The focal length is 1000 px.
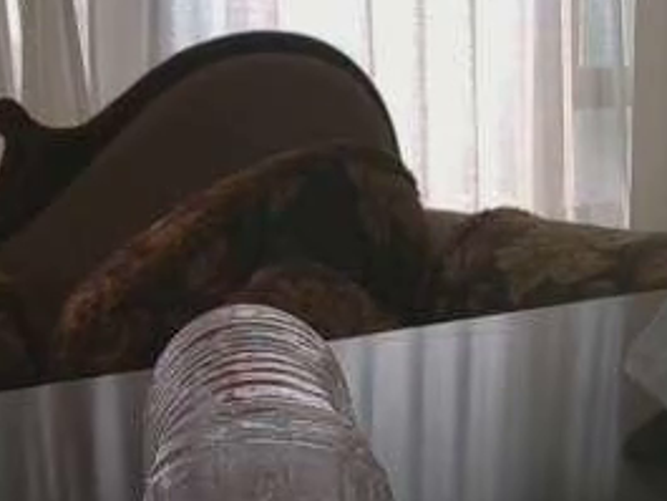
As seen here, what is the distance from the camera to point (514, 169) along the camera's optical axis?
3.038 metres

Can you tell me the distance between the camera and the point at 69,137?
1.720 m

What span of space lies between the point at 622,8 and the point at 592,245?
68.68 inches

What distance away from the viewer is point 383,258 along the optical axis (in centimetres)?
169.3

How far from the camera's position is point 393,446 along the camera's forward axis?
0.402 m

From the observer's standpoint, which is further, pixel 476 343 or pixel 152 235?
pixel 152 235

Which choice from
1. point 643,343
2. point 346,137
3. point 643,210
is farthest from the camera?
point 643,210

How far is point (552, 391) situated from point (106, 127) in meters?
1.405

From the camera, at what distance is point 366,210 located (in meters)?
1.696

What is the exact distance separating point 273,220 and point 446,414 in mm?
1202

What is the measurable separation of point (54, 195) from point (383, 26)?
129.6 centimetres

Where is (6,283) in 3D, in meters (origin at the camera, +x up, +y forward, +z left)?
(-0.050, 1.518, 0.518)

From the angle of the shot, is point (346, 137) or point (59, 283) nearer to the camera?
point (59, 283)

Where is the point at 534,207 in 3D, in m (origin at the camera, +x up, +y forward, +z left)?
(0.127, 3.097, -0.598)

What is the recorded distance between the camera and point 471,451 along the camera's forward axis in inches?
15.60

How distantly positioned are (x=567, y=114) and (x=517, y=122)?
0.645ft

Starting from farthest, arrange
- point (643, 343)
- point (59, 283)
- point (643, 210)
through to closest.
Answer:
point (643, 210)
point (59, 283)
point (643, 343)

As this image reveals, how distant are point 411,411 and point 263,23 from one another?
2.200 m

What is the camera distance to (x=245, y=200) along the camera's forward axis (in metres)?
1.629

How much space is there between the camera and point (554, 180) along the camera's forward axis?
3137mm

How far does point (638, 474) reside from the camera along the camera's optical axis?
0.377m

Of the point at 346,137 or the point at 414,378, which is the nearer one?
the point at 414,378

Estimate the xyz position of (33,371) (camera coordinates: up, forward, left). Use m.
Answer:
(-0.183, 1.462, 0.458)
